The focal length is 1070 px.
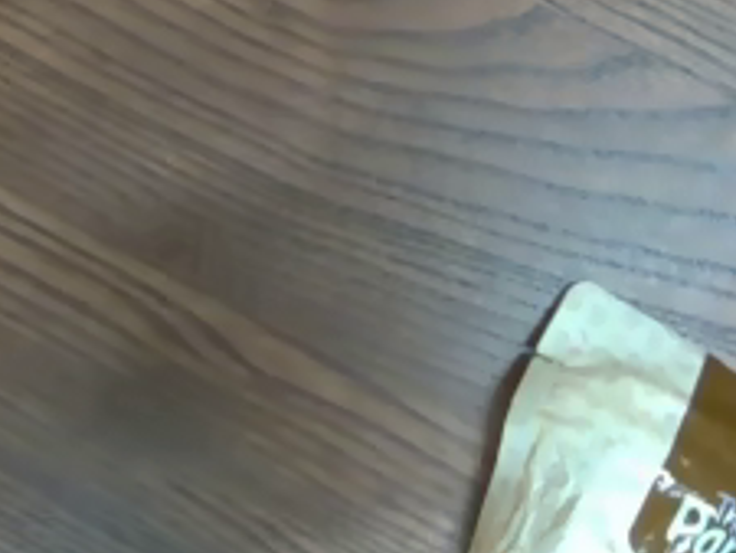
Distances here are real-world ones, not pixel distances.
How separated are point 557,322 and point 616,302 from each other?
19 mm

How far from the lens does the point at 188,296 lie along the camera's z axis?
32.1 cm

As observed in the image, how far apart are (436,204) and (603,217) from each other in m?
0.049

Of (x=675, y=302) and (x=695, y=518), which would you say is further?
(x=675, y=302)

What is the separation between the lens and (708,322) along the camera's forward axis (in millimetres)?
321

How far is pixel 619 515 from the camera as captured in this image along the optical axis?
293 millimetres

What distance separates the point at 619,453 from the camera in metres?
0.298

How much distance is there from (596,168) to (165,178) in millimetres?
129

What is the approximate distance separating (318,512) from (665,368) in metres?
0.110

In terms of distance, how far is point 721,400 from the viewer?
31.3 cm

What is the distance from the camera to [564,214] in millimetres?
320

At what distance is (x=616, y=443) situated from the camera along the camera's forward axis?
0.299 meters

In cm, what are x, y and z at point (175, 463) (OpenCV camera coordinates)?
(-6.0, 5.7, 32.3)

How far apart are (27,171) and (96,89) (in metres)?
0.033

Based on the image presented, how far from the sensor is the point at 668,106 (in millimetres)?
320

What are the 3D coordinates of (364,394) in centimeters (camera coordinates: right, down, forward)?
(-0.2, 3.5, 32.2)

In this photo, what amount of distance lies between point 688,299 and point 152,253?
0.526 feet

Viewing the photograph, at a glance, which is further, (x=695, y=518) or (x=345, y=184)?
(x=345, y=184)

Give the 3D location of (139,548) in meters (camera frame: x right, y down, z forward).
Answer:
(-0.071, 0.084, 0.323)

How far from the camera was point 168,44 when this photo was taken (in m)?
0.318
